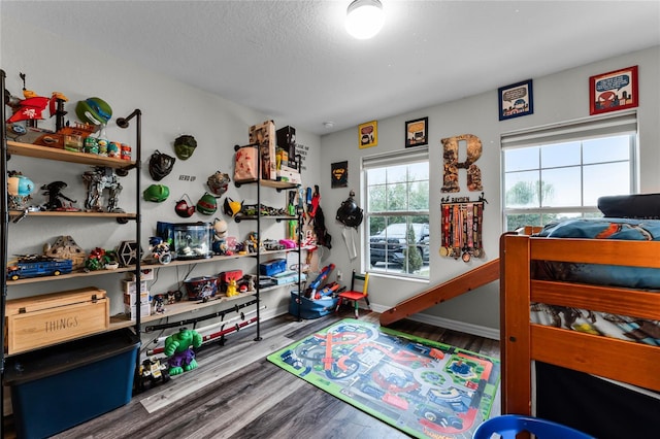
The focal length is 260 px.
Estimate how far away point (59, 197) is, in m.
1.79
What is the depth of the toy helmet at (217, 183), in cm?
275.0
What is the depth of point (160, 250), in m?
2.18
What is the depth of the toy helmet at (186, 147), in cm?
248.6
